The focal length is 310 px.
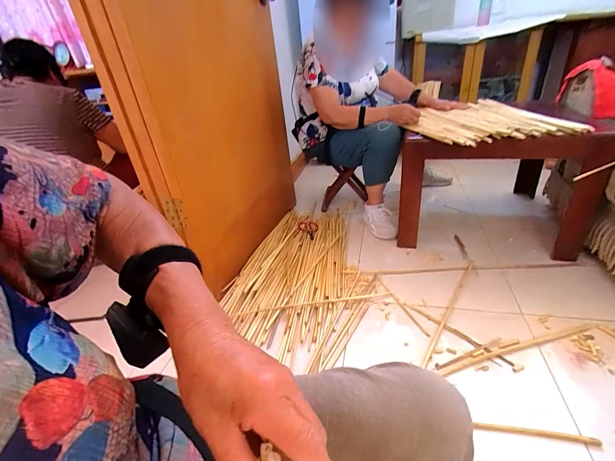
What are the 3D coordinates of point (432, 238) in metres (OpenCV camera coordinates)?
(0.534, 0.035, 1.315)

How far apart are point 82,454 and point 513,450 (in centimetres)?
75.0

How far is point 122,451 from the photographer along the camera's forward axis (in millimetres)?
213

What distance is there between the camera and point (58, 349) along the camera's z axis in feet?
0.64

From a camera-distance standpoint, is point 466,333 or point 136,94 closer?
point 136,94

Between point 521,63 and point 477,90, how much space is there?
0.840 ft

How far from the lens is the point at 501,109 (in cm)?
114.7

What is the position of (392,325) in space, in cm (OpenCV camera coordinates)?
(25.4, 28.1, 91.2)

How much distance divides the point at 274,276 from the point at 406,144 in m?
0.65

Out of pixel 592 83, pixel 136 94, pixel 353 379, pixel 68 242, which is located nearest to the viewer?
pixel 68 242

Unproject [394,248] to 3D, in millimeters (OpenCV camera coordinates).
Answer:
(347, 70, 1229)

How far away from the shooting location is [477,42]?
1495mm

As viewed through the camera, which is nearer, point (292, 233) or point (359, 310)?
point (359, 310)

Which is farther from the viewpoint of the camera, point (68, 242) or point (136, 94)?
point (136, 94)

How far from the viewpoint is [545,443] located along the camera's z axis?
608mm

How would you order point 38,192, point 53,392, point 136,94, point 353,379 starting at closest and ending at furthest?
1. point 53,392
2. point 38,192
3. point 353,379
4. point 136,94

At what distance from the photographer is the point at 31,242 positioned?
0.21 m

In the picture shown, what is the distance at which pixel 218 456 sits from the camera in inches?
7.28

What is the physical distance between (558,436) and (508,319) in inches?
11.63

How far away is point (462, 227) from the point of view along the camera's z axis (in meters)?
1.29

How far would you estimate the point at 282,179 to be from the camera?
64.09 inches

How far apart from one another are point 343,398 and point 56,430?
23.7 cm

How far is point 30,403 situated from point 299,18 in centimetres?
252.1
